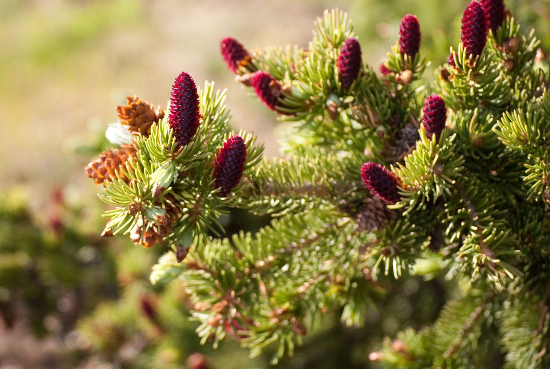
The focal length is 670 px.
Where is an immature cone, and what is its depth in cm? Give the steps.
Pixel: (184, 109)
Edge pixels: (184, 71), (184, 145)
Apparent size = 145 - 71 = 74 px
Physical size ≈ 3.5 cm
Distance from the camera = focal length · physical size / apparent size = 670 · 3.5 / 74 = 31.7 cm
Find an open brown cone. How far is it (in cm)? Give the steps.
Pixel: (110, 165)
Edge pixels: (90, 177), (134, 147)
Apparent size = √((134 - 90)² + (177 - 147)²) = 53 px
Physical size ≈ 2.8 cm
Distance from the camera = focal length · physical size / apparent size = 670 · 2.8 / 53 = 35.4 cm
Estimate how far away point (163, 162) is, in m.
0.32
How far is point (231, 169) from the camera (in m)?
0.33
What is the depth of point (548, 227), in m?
0.35
